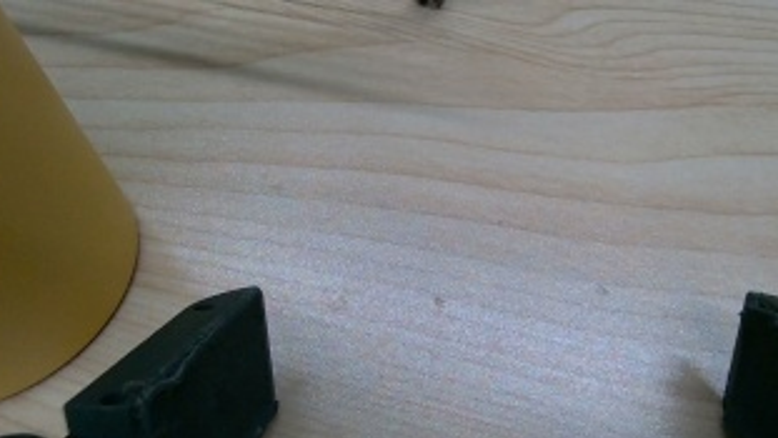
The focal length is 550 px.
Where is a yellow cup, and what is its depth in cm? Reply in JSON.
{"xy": [31, 244], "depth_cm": 8.5}
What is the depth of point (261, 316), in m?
0.086
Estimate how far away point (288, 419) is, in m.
0.099
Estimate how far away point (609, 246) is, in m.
0.115
